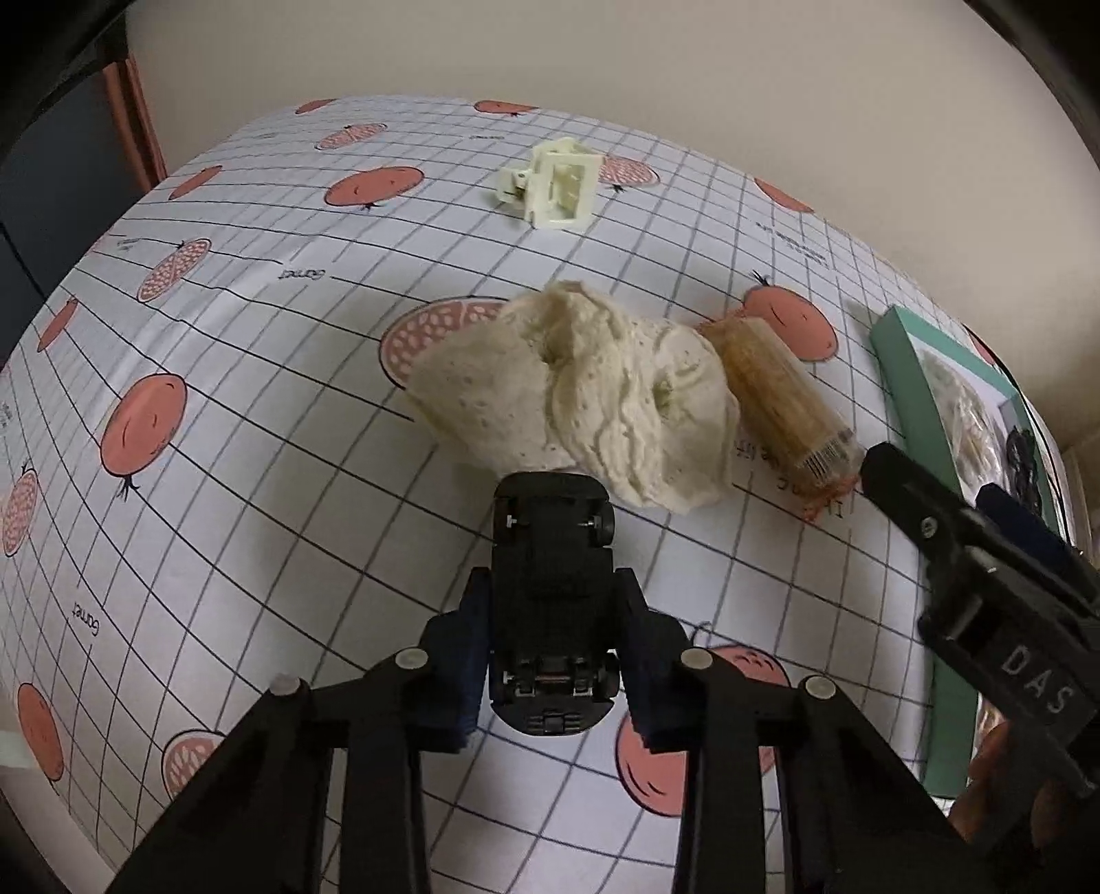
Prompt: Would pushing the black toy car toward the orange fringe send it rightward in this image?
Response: Yes

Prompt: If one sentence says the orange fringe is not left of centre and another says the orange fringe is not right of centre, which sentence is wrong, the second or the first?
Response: The second

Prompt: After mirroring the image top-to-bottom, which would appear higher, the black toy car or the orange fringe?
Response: The black toy car

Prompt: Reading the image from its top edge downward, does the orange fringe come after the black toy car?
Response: No

